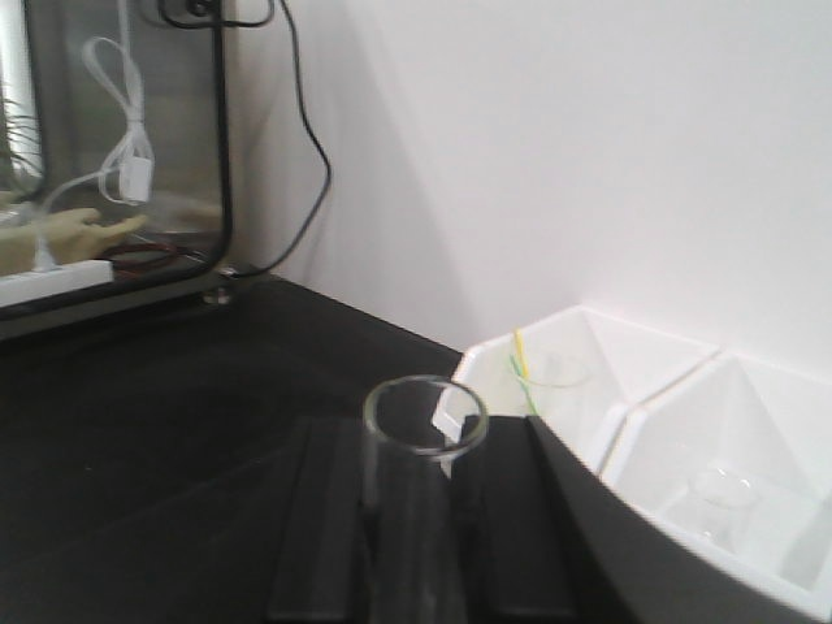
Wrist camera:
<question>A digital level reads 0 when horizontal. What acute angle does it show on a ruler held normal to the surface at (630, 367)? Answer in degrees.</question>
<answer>14</answer>
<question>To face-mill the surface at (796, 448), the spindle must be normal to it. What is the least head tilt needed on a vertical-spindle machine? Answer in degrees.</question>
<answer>84</answer>
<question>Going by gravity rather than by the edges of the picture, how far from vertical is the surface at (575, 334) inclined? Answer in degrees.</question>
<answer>43</answer>
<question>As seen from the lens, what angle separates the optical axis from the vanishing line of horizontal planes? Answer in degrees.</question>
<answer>20</answer>
